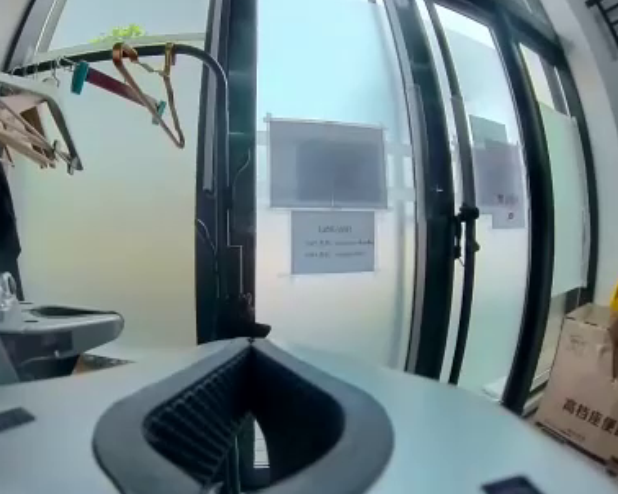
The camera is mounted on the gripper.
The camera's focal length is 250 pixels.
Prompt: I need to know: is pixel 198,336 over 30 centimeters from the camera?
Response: yes

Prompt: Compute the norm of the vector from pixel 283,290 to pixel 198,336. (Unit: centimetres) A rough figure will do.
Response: roughly 30 centimeters

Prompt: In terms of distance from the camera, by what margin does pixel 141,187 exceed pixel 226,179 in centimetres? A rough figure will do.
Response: roughly 22 centimeters

